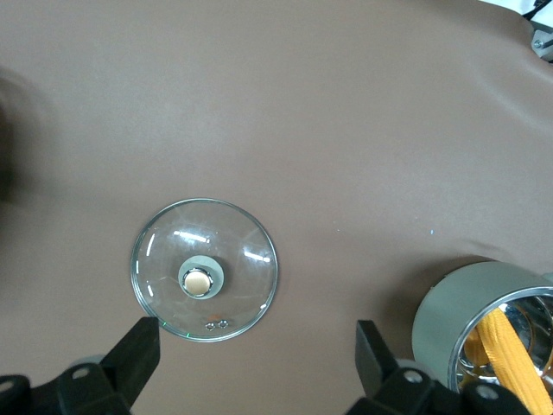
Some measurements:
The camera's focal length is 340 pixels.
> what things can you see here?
glass lid, green pot, long yellow item, black gripper fingers
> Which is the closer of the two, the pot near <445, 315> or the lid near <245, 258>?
pot
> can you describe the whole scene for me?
a round clear lid with a pale knob lies on a plain beige surface. to the right, a pale green pot with a shiny metal inside has a long yellow item in it. two black gripper fingers reach in from the bottom, and a bit of something white and dark shows in the top right corner.
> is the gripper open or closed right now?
it's open
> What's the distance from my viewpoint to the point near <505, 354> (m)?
0.498
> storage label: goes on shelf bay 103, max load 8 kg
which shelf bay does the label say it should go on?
it should go on shelf bay 103.
